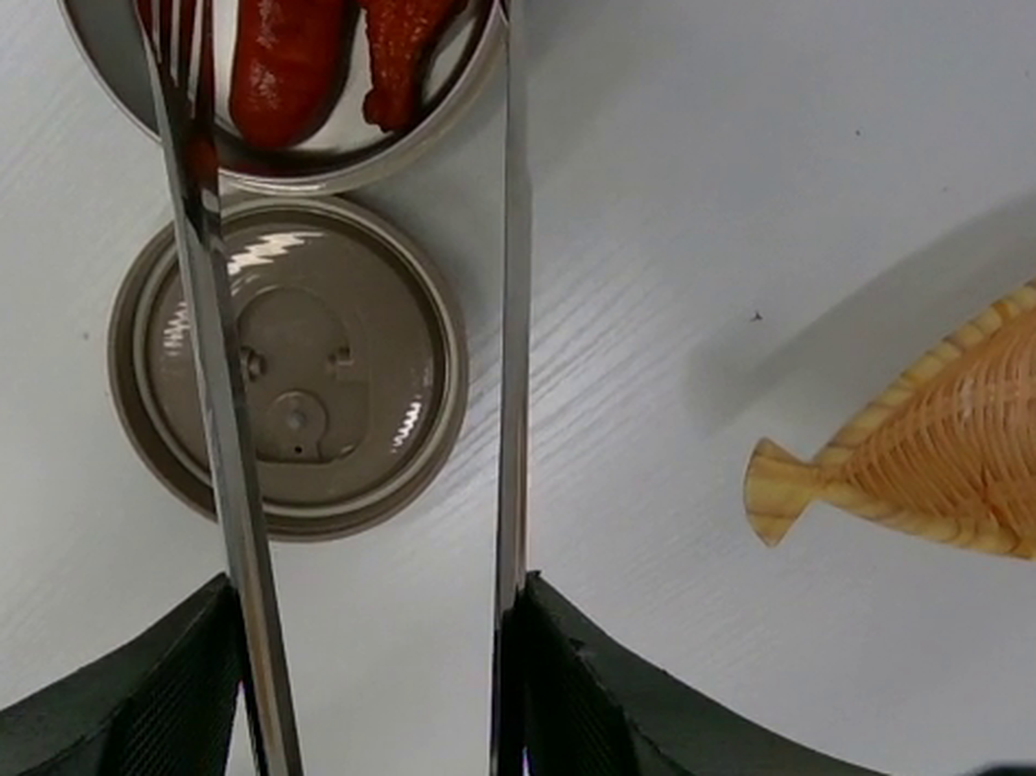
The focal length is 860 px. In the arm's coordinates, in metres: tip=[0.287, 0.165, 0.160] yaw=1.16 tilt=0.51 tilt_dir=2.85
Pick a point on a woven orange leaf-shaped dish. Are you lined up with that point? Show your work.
Woven orange leaf-shaped dish: pixel (971, 455)
Where the gripper would land: (408, 380)
Offset right in the image ≈ 0.176 m
Offset up in the image ≈ -0.016 m
Image right, in the arm's axes = (cos(yaw), sin(yaw)) = (cos(1.16), sin(1.16)) = (0.399, 0.917)
Image up, in the arm's axes = (-sin(yaw), cos(yaw)) = (-0.917, 0.399)
Move = offset right * image right + offset up * image up = 0.176 * (0.399, 0.917) + (-0.016) * (-0.917, 0.399) = (0.085, 0.155) m
New position = tip + move = (0.287, 0.165) + (0.085, 0.155) = (0.372, 0.320) m
Length of the move = sqrt(0.085^2 + 0.155^2) = 0.177 m
Lined up (within 0.02 m)? 0.177 >= 0.02, so no
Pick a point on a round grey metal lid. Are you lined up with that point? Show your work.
Round grey metal lid: pixel (355, 363)
Where the gripper would land: (408, 380)
Offset right in the image ≈ -0.017 m
Offset up in the image ≈ 0.004 m
Image right, in the arm's axes = (cos(yaw), sin(yaw)) = (cos(1.16), sin(1.16)) = (0.399, 0.917)
Image up, in the arm's axes = (-sin(yaw), cos(yaw)) = (-0.917, 0.399)
Move = offset right * image right + offset up * image up = -0.017 * (0.399, 0.917) + 0.004 * (-0.917, 0.399) = (-0.010, -0.014) m
New position = tip + move = (0.287, 0.165) + (-0.010, -0.014) = (0.277, 0.151) m
Length of the move = sqrt((-0.010)^2 + (-0.014)^2) = 0.017 m
Lined up (within 0.02 m)? 0.017 < 0.02, so yes
